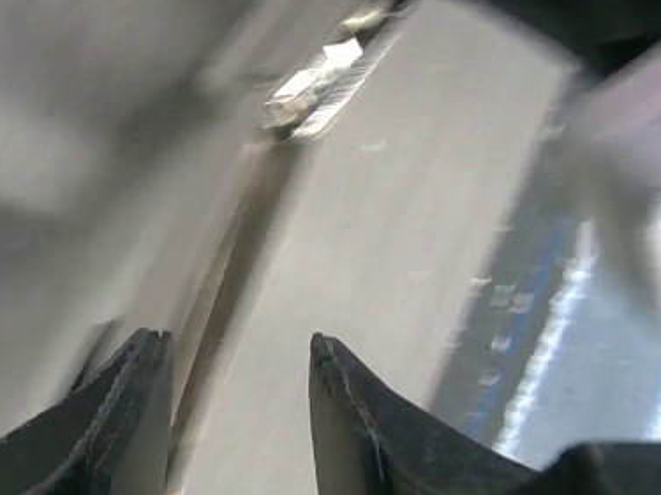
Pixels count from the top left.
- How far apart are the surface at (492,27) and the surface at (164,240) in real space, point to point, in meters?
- Approx. 0.185 m
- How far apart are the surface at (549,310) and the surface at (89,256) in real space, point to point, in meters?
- Approx. 0.330 m
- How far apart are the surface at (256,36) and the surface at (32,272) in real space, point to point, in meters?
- Approx. 0.099 m
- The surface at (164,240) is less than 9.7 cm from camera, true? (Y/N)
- N
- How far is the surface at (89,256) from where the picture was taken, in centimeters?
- Approx. 19.2 cm
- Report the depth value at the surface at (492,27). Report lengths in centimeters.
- Approx. 31.4 cm
